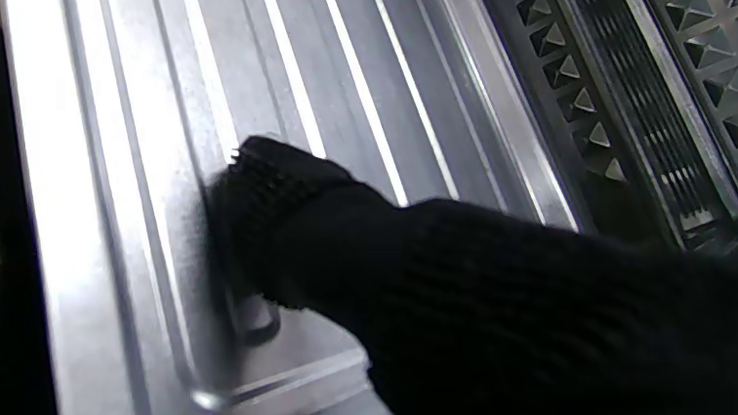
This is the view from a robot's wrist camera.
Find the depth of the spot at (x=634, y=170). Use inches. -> ~11 inches
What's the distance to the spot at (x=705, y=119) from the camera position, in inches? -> ~11 inches
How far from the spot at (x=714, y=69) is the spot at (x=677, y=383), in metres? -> ~0.26 metres
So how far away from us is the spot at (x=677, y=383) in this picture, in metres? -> ~0.06 metres
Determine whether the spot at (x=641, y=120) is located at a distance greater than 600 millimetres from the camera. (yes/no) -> no
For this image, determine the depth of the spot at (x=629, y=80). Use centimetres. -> ~29 centimetres
